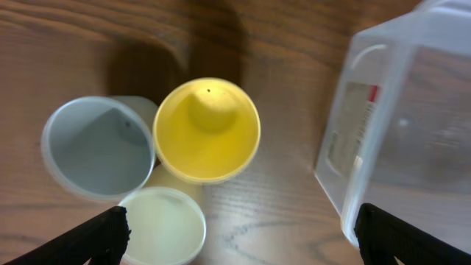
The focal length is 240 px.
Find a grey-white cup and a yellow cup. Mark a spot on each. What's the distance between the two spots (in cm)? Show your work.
Grey-white cup: at (97, 146), depth: about 22.3 cm
Yellow cup: at (207, 121), depth: about 25.0 cm
Gap in the image plane: about 10.2 cm
Depth gap = 25.0 - 22.3 = 2.7 cm
Total distance = sqrt(gap in the image plane^2 + depth gap^2) = sqrt(10.2^2 + 2.7^2) = 10.6 cm
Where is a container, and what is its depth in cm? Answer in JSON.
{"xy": [393, 165], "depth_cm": 28.3}
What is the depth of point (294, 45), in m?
0.239
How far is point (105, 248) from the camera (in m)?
0.081
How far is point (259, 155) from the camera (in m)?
0.270
